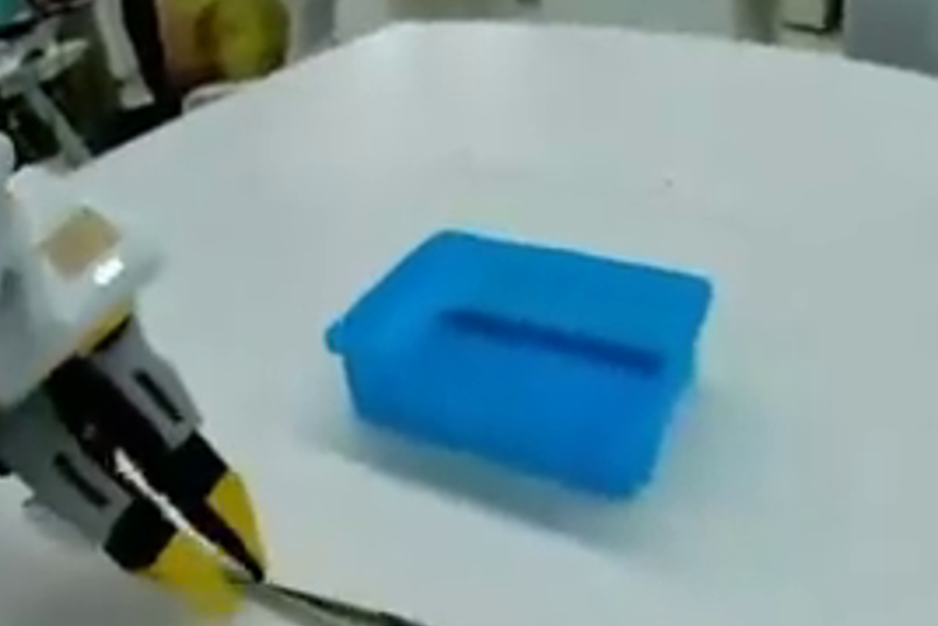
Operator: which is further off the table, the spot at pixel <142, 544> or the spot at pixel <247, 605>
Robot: spot at pixel <142, 544>
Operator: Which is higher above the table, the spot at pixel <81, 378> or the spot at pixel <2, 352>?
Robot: spot at pixel <2, 352>
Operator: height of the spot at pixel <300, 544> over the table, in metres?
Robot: 0.000
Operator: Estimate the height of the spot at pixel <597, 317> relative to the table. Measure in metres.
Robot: 0.021
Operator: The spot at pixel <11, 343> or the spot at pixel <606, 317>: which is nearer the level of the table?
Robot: spot at pixel <606, 317>
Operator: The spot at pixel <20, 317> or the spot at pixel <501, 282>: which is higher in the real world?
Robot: spot at pixel <20, 317>
